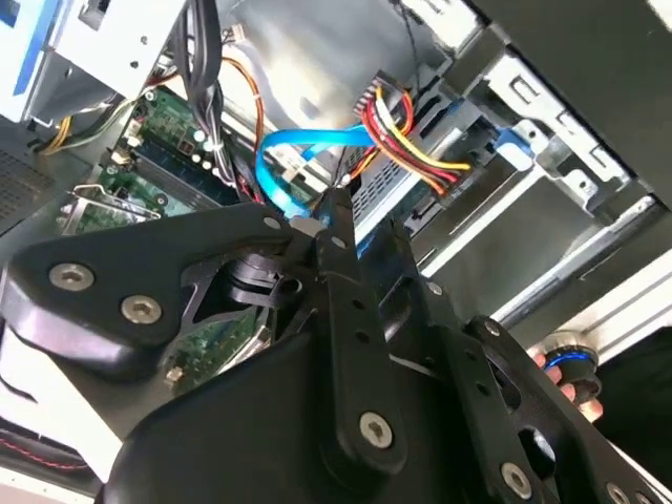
Taking 20 inches as the threshold, is point (117, 125) beyond it from the camera? Write 1 for yes and 0 for no.
0
How do point (125, 108) and point (413, 205) compare, which is closer to the camera?
Point (413, 205) is the nearer one.
is point (326, 432) more distant from the lens than point (573, 361)
Write 1 for yes and 0 for no.
0
Report the depth value at point (431, 200). Round it.
Around 8 inches.
Would you say point (592, 211) sits under 10 inches away from the camera? Write 1 for yes and 0 for no.
1
